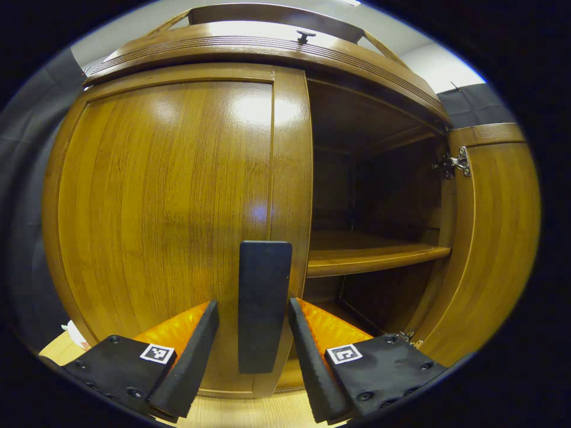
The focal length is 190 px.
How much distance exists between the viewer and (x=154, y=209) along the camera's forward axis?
11.7 centimetres

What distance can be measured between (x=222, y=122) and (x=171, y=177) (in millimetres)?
63

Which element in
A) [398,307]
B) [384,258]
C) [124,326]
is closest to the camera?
[124,326]

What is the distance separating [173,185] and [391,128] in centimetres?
32.9

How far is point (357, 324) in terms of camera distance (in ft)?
1.37

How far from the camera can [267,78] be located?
5.19 inches

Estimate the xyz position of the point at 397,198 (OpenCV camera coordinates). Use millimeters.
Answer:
(248, -39, 367)

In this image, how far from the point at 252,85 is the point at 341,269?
0.21 metres

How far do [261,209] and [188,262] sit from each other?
7.3 cm

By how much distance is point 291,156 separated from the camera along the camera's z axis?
14.4cm

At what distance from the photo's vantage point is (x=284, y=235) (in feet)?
0.48

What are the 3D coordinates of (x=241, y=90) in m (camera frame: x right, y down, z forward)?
(-0.032, -0.122, 0.128)

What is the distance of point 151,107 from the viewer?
0.11m

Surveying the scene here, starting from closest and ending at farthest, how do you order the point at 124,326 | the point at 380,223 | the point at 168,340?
the point at 168,340
the point at 124,326
the point at 380,223

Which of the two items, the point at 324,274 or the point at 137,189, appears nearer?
the point at 137,189

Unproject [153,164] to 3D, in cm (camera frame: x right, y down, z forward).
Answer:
(-9.8, -4.4, 11.4)

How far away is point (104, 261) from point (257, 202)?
14.8 centimetres

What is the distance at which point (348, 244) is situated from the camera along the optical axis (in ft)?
0.95

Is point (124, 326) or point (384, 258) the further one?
point (384, 258)

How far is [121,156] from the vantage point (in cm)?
10.5

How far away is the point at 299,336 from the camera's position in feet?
0.28

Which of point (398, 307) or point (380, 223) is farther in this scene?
point (380, 223)

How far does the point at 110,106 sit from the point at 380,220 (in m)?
0.53
